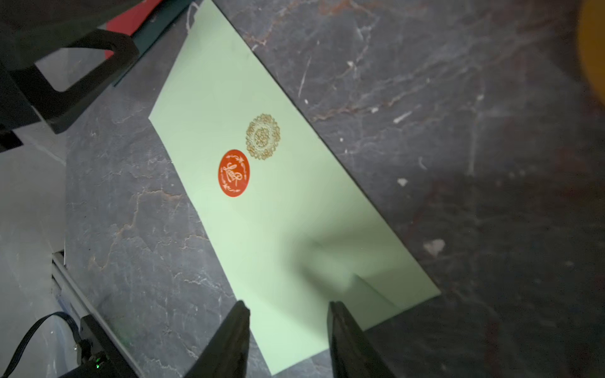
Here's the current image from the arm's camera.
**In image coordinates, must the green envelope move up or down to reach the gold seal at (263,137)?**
Up.

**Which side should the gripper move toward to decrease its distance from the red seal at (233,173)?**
Left.

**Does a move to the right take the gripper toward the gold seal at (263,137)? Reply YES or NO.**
NO.

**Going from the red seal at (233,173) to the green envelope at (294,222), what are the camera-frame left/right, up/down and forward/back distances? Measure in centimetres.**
Right: 4.1 centimetres, then down: 2.8 centimetres, then back: 2.5 centimetres.

